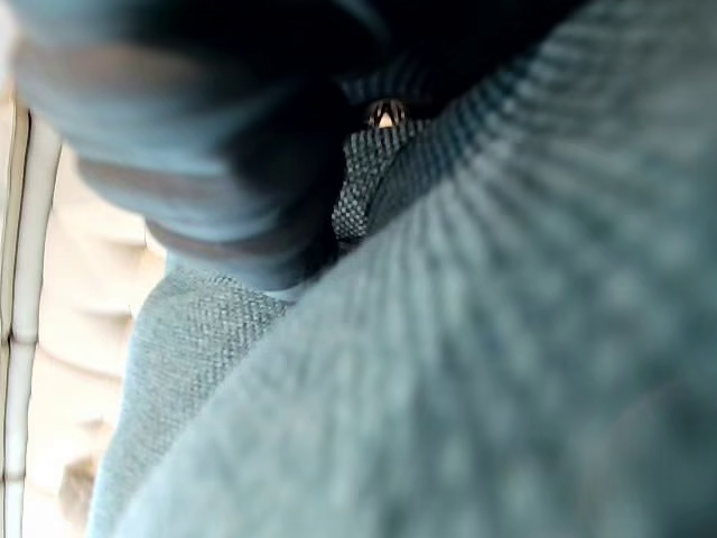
The estimated depth of pixel column 494, row 119 from the camera is 7 centimetres.
The Euclidean distance from pixel column 184, row 442 to pixel column 219, row 247 measures 4 centimetres.
Pixel column 484, row 488 appears at a camera distance of 6 centimetres.
The vector from pixel column 638, row 93 to pixel column 326, row 494 has a length of 11 centimetres.
Pixel column 276, row 502 sits 8 centimetres from the camera.
The actual distance between pixel column 484, row 488 and pixel column 494, row 119 is close to 7 centimetres.
Along the camera's viewing axis, pixel column 326, row 494 is 7 centimetres out.
Seen from the camera, pixel column 184, row 442 lies at a depth of 8 centimetres.
